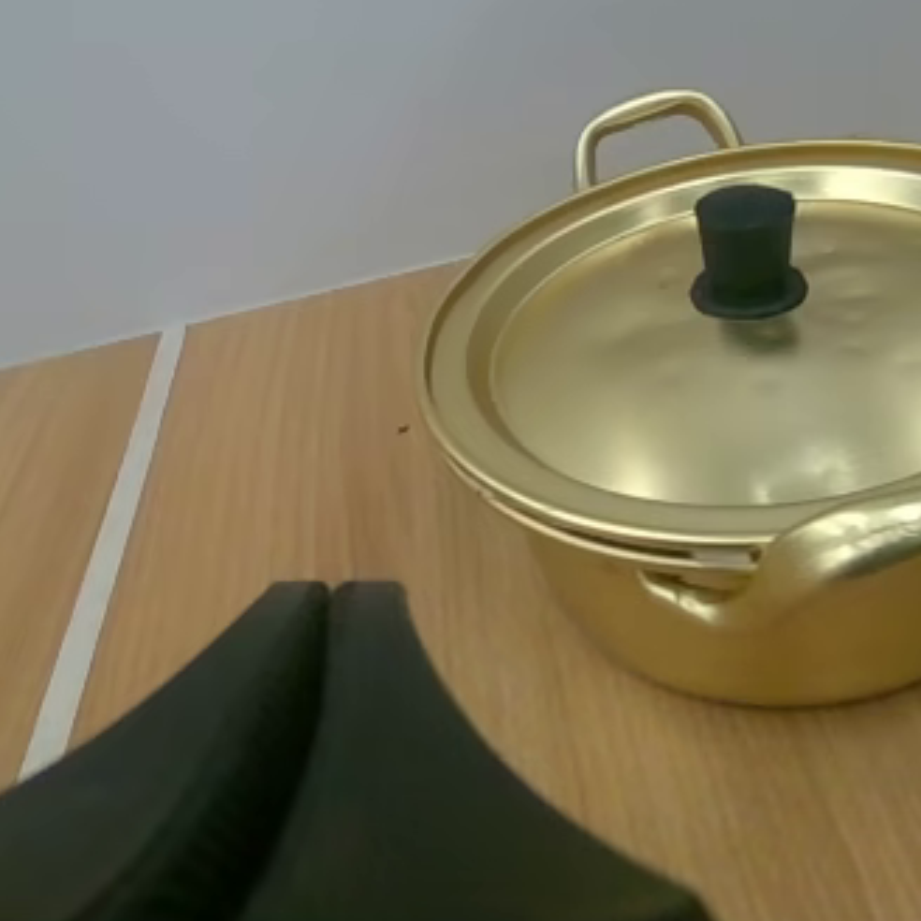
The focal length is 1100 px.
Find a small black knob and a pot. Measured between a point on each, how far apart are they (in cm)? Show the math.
Small black knob: pixel (748, 217), depth: about 24.7 cm
Pot: pixel (784, 400), depth: about 23.0 cm
Difference across the image: about 4.1 cm
Depth difference = 24.7 - 23.0 = 1.7 cm
Distance = sqrt(difference across the image^2 + depth difference^2) = sqrt(4.1^2 + 1.7^2) = 4.4 cm
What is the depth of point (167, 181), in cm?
45.2
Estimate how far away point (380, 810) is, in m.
0.07
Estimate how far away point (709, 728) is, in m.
0.25
